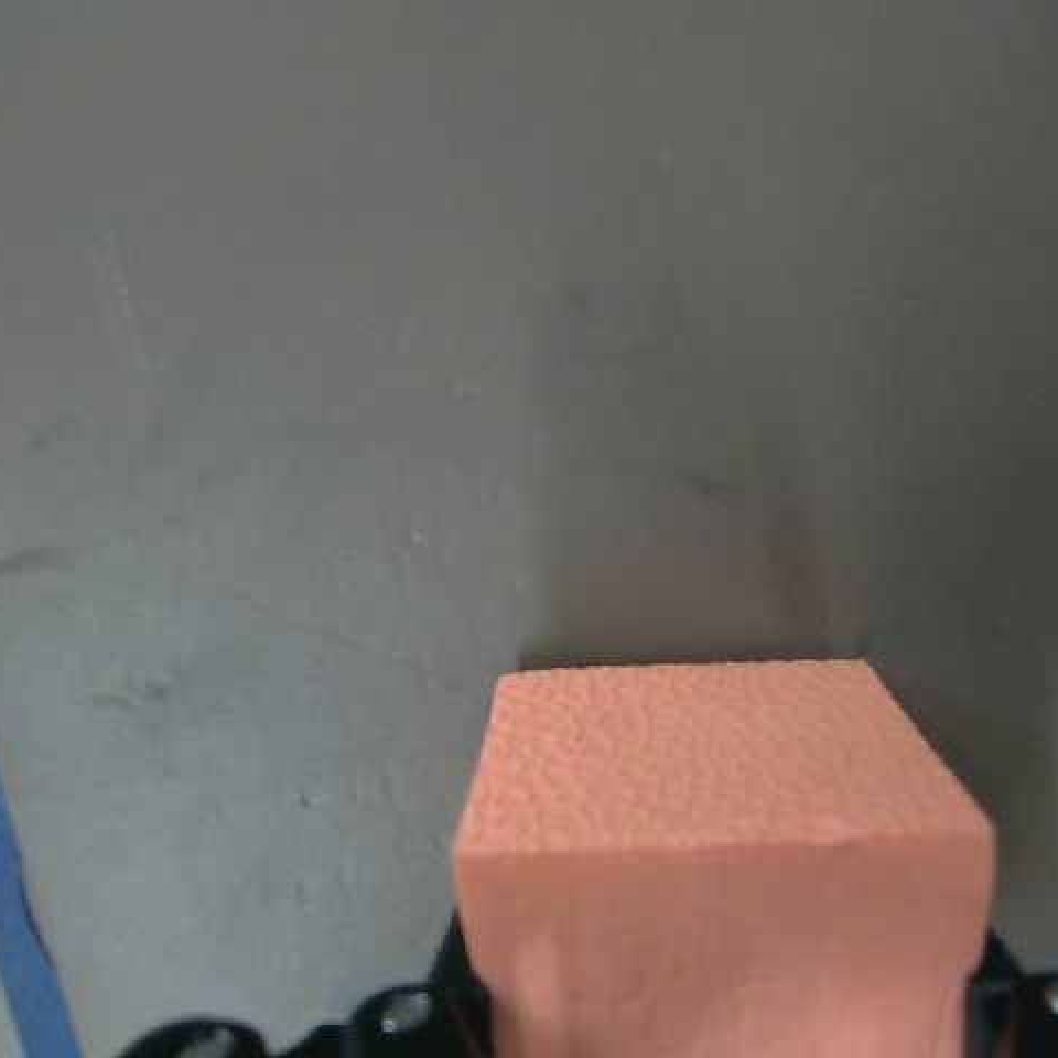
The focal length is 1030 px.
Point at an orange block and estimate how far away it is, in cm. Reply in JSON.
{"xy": [721, 860], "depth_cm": 11.3}
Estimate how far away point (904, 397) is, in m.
0.169
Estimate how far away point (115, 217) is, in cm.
16.0
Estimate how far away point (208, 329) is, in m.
0.164
